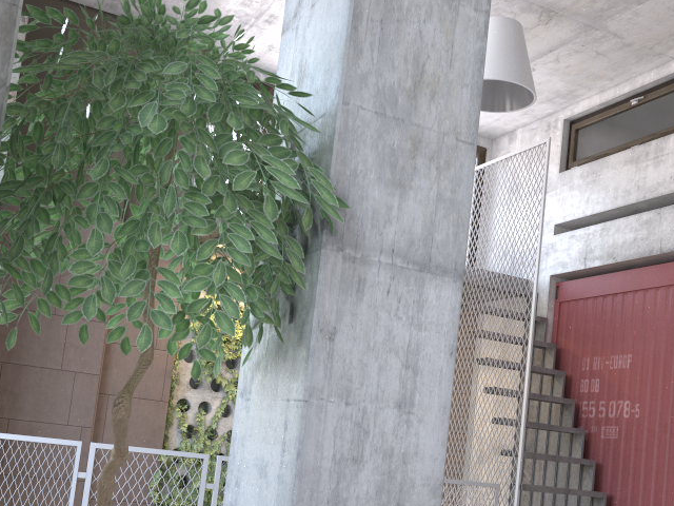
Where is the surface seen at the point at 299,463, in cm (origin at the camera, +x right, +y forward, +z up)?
(-9, 212, -49)

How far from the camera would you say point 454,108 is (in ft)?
8.03

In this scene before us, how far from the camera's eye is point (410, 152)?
237 centimetres

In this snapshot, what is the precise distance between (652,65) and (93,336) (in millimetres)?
5939

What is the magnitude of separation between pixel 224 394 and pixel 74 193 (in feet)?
24.9

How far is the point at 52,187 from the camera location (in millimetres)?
2023

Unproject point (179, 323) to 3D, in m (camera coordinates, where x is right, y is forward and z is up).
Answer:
(-0.42, 2.48, -0.19)

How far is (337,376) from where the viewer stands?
219 centimetres

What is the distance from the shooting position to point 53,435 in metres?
8.50

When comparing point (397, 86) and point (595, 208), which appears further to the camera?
point (595, 208)

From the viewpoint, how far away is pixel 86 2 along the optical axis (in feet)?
30.3

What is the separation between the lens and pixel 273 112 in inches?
86.3

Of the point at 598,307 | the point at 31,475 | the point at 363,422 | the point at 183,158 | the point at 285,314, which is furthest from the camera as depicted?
the point at 598,307

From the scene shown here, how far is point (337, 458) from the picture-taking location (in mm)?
2163

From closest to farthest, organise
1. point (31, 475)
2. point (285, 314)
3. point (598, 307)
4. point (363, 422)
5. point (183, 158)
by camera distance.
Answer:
1. point (183, 158)
2. point (363, 422)
3. point (285, 314)
4. point (31, 475)
5. point (598, 307)

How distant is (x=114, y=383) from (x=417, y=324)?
23.4 ft

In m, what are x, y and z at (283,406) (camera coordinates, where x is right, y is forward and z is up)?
(-0.13, 2.26, -0.38)

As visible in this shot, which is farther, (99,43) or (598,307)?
(598,307)

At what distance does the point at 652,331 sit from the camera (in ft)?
27.8

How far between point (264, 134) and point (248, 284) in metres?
0.38

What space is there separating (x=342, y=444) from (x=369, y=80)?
0.90 metres

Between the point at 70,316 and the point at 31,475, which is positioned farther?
the point at 31,475

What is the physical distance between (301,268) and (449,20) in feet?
2.60
